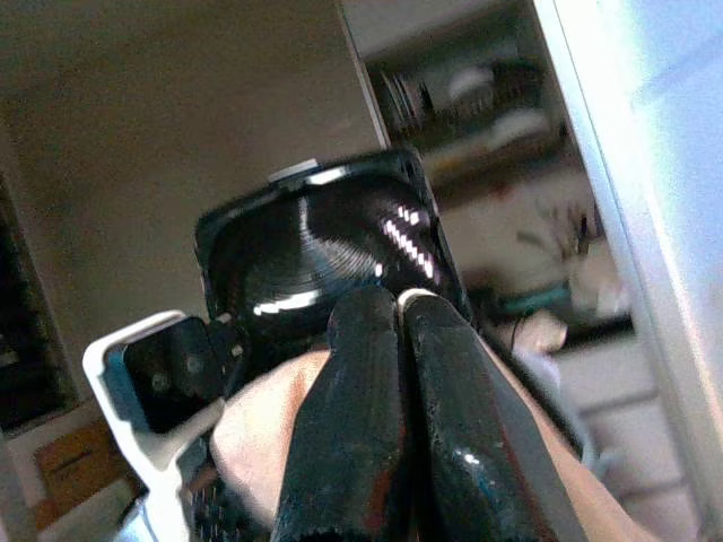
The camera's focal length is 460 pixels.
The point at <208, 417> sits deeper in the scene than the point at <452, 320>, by 12 centimeters.
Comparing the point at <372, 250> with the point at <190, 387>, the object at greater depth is the point at <372, 250>.
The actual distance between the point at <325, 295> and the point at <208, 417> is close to 62 centimeters.
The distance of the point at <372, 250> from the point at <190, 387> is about 61 centimeters.
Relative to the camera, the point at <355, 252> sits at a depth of 81 centimeters.
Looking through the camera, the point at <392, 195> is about 81 centimeters away.
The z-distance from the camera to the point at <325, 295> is 82 centimeters.
